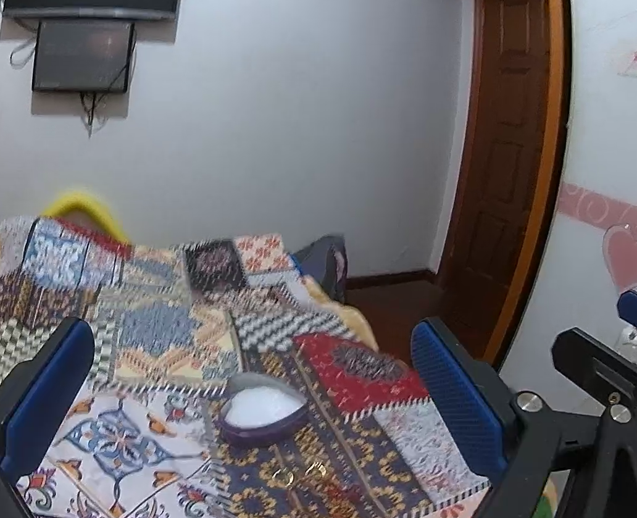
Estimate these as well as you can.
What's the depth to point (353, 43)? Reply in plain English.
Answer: About 5.4 ft from the camera.
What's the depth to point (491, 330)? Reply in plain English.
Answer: About 6.3 ft from the camera.
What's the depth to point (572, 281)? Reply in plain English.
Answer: About 3.4 ft from the camera.
